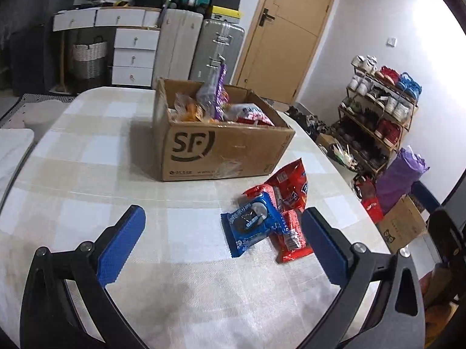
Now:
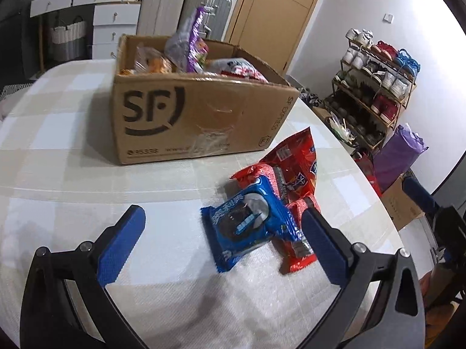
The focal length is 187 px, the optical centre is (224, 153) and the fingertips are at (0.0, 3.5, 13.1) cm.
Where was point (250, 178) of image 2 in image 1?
[256, 194]
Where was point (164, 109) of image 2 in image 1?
[200, 145]
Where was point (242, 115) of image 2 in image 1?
[252, 149]
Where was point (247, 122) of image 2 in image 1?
[255, 154]
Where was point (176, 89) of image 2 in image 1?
[210, 132]
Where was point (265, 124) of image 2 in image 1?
[269, 155]
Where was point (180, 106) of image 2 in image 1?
[211, 143]
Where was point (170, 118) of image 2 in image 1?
[203, 150]
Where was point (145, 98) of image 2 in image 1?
[188, 137]
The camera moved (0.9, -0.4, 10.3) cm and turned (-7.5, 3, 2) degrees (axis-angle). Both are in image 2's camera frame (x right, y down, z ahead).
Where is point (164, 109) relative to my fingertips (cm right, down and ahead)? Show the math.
Match in image 1: (200, 145)
Lens distortion: too large to triangulate
Depth by eye ≈ 18.6 cm
Right of the camera ≈ -6.3 cm
Down from the camera ≈ -4.7 cm
Offset = (right, down, depth) − fingertips = (-6.3, -4.7, 18.6) − (0.0, 3.5, 13.1) = (-6.3, -8.2, 5.5) cm
Would closing now pinch that exact spot? no
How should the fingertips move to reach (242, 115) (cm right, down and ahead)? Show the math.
Match in image 1: (252, 149)
Lens distortion: small
Without the rotation = (252, 149) rotated by (7.5, -3, -2) degrees = (242, 124)
Disparity in y = 124 − 115 = 9 px, too small to triangulate
Depth by eye ≈ 23.4 cm
Right of the camera ≈ 2.3 cm
Down from the camera ≈ -4.9 cm
Offset = (right, down, depth) − fingertips = (2.3, -4.9, 23.4) − (0.0, 3.5, 13.1) = (2.3, -8.4, 10.3) cm
Would closing now pinch that exact spot? no
